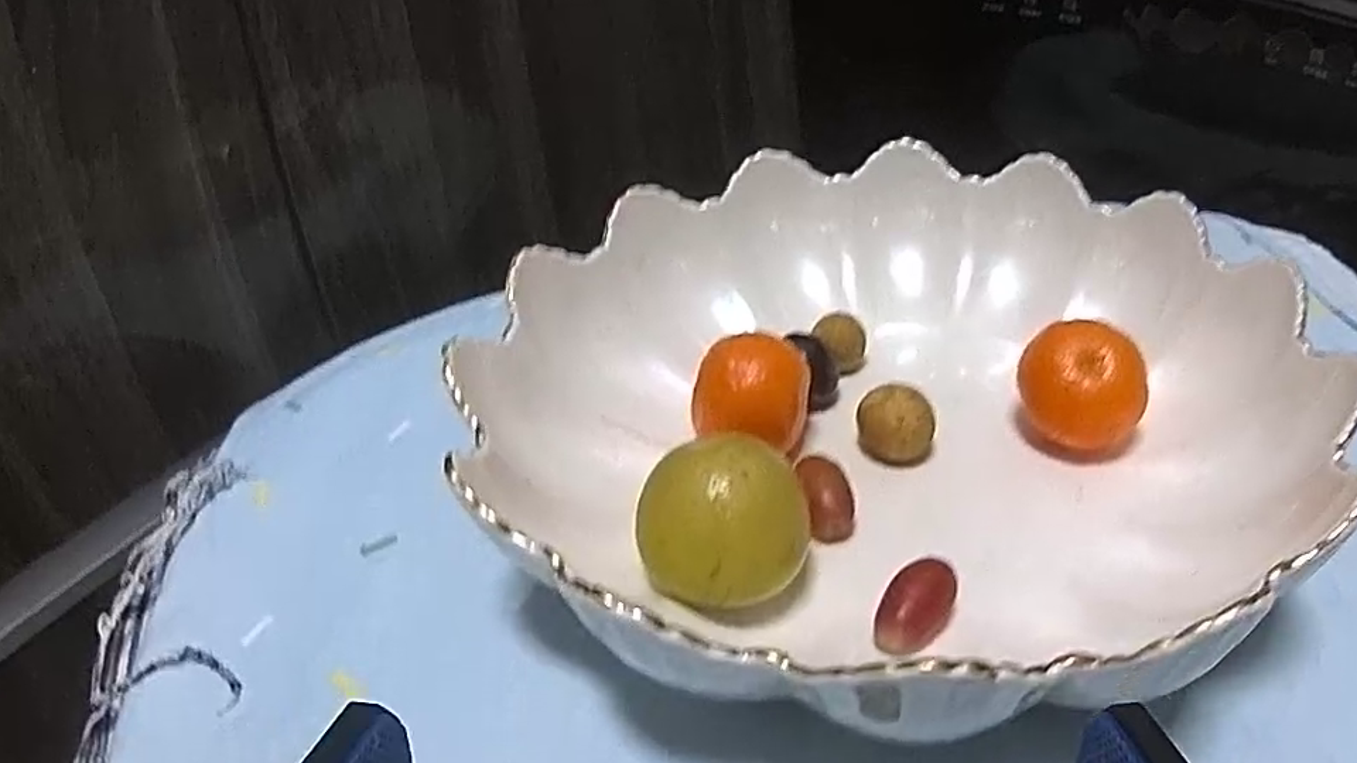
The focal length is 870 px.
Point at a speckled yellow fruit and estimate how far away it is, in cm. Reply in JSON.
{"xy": [718, 512], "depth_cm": 22.3}
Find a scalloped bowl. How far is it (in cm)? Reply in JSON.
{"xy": [1118, 577], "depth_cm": 24.1}
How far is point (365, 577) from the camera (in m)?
0.274
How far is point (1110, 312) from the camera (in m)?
0.322
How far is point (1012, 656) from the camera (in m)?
0.223
